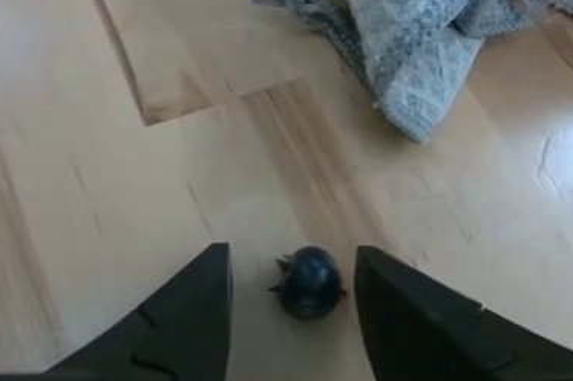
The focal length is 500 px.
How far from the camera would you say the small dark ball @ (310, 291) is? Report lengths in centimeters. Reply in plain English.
The small dark ball @ (310, 291) has a depth from the camera of 10.9 cm.

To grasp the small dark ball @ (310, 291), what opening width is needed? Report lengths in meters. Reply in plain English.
The real width of the small dark ball @ (310, 291) is roughly 0.014 m.

